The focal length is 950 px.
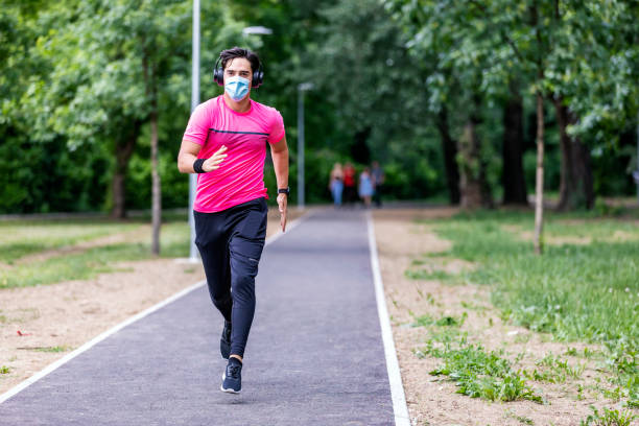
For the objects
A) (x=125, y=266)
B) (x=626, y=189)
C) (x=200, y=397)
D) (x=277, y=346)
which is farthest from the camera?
(x=626, y=189)

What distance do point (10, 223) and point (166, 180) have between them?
1135 cm

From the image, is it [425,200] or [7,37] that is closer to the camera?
[7,37]

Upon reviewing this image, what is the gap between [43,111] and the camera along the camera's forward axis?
16.3 metres

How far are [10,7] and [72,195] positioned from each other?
1994 cm

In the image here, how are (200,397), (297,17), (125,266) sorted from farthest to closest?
1. (297,17)
2. (125,266)
3. (200,397)

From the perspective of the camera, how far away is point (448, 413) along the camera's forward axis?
218 inches

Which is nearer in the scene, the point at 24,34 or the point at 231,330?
the point at 231,330

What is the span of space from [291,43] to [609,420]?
34.2m

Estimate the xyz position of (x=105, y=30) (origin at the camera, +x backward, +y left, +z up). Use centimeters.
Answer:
(-1560, 349, 298)

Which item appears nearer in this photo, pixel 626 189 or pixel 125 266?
pixel 125 266

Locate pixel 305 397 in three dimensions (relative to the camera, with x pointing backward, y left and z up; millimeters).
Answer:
(-5887, 87, -1138)

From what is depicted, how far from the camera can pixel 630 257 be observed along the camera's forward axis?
13.4 meters

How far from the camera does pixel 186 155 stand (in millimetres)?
5828

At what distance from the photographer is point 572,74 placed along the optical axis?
13180 mm

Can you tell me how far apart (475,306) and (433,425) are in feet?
15.9

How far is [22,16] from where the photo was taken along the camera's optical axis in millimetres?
16891

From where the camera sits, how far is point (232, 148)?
5.95 meters

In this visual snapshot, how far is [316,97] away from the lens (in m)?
44.3

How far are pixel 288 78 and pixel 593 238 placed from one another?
66.3 feet

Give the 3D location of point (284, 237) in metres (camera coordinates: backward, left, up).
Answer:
(-21.73, 0.80, -0.56)

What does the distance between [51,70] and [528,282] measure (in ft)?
31.9

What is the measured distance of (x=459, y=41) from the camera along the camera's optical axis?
19109 mm
